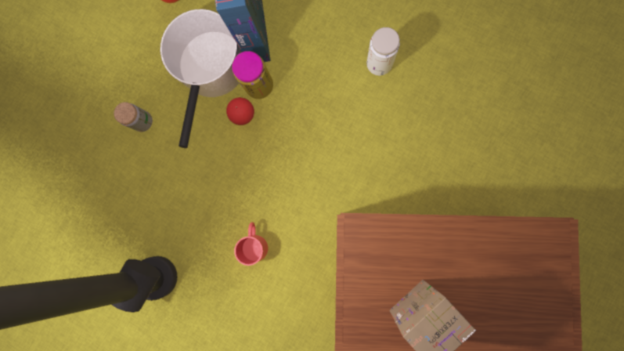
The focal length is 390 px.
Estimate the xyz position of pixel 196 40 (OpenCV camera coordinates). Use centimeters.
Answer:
(-33.4, -38.9, 112.5)

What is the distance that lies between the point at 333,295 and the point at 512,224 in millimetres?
494

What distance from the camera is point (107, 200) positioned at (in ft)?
3.609

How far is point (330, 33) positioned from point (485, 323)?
0.832 meters

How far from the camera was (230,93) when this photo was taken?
110.6 cm

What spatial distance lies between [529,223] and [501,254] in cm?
8.1

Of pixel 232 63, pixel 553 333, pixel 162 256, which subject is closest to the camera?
pixel 553 333

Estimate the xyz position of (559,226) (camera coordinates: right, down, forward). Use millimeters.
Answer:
(478, 99, 737)

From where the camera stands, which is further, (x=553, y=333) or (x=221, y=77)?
(x=221, y=77)

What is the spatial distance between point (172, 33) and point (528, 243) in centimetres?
99.0

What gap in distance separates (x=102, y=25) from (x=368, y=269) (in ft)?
3.426

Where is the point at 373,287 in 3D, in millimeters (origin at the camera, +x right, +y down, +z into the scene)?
(122, 221, 750)

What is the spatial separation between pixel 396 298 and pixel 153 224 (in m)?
0.704

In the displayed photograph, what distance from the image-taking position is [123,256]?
3.544 feet

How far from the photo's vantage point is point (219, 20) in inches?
41.04

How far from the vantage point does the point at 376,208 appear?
1.043 metres

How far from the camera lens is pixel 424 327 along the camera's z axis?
58.0cm

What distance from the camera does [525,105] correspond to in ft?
3.419

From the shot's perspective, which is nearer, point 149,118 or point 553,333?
point 553,333

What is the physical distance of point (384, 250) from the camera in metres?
0.756

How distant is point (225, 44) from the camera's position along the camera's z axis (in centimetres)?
111.8

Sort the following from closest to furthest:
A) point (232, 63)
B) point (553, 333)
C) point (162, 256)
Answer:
point (553, 333) → point (232, 63) → point (162, 256)
